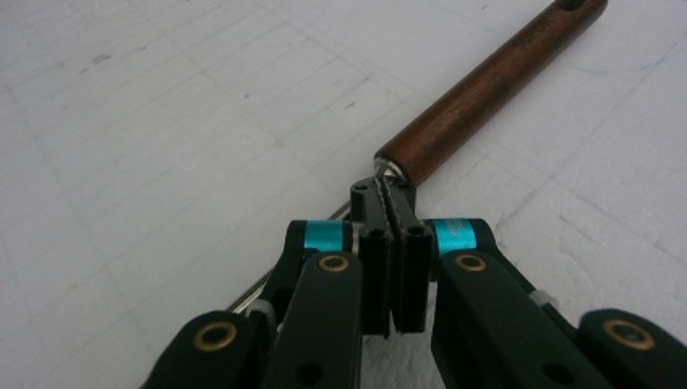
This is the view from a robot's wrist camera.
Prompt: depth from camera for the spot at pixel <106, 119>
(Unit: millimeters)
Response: Approximately 144 millimeters

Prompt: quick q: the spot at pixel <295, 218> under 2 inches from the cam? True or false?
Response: False

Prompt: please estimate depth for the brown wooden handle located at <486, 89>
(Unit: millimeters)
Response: Approximately 118 millimeters

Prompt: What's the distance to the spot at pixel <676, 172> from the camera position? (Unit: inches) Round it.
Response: Approximately 4 inches

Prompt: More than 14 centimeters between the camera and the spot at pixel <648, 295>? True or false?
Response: False

